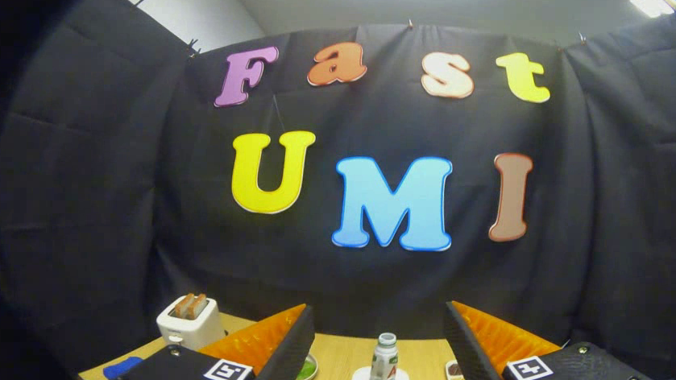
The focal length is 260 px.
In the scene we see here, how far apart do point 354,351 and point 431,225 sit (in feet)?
1.681

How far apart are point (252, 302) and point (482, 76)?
127.2cm

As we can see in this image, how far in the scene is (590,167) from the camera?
619 millimetres

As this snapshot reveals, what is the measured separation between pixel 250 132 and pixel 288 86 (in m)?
0.246

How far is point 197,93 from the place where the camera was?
107.3cm

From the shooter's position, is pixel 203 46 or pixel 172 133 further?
pixel 203 46

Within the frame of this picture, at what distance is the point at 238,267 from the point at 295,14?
1.993 metres

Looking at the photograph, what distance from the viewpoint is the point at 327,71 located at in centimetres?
90.6

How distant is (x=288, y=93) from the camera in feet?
3.077

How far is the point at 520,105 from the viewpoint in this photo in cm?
71.9

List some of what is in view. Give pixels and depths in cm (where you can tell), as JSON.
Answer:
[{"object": "small bowl", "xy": [456, 375]}, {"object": "green dish", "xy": [306, 370]}, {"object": "white toaster", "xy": [190, 327], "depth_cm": 47.0}]

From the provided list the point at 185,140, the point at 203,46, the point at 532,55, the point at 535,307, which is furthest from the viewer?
the point at 203,46

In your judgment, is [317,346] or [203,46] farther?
[203,46]

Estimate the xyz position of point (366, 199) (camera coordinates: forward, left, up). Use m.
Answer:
(0.819, -0.087, -0.033)

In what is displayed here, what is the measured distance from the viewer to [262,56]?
99.6 centimetres

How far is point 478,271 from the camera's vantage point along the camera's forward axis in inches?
27.86

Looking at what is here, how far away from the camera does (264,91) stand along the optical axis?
3.177 feet

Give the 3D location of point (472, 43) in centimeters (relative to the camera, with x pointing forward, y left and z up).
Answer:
(78.7, -49.1, 67.7)
